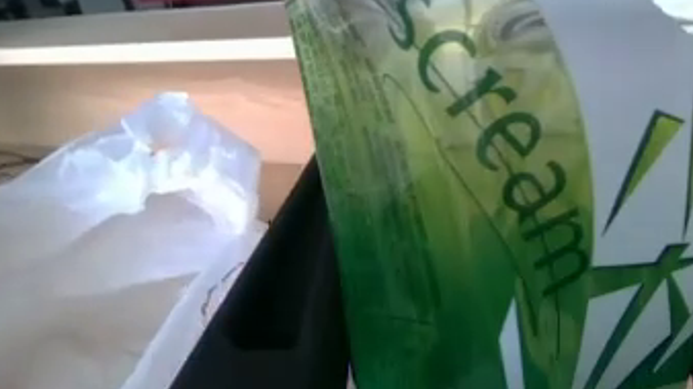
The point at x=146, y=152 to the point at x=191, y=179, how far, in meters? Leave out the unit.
0.038
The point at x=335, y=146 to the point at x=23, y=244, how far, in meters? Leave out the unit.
0.482
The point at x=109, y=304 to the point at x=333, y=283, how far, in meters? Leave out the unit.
0.489
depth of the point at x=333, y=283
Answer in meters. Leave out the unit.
0.092
